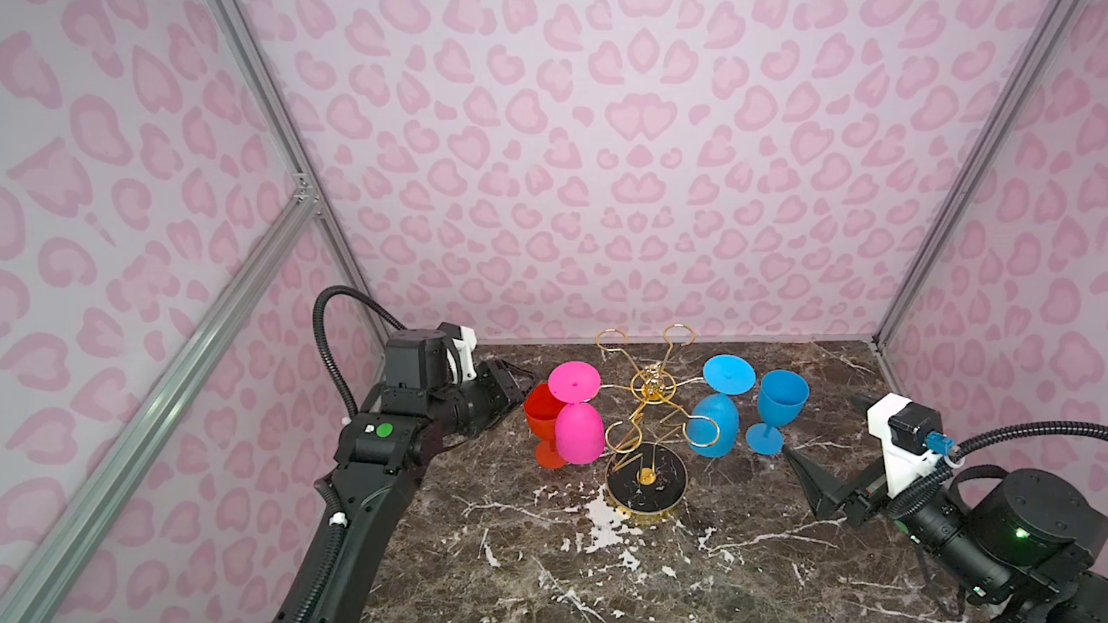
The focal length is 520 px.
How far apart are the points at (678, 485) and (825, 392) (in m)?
0.42
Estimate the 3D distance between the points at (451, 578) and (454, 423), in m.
0.41
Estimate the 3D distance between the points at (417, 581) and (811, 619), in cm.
64.9
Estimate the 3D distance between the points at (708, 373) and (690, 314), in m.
0.47
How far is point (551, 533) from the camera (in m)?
0.93
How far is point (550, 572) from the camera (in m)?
0.88
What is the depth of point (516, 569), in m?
0.89
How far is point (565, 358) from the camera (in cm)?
120.3
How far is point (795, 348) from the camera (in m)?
1.22
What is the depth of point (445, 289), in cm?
114.7
